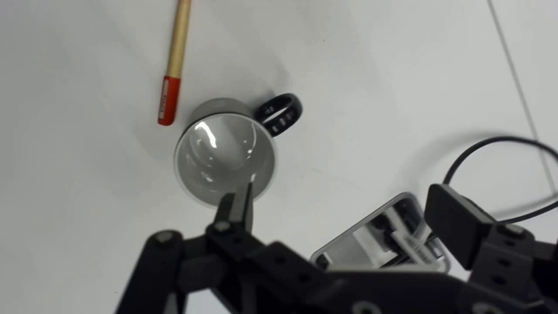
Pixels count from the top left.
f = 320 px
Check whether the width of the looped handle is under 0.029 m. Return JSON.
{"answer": false}
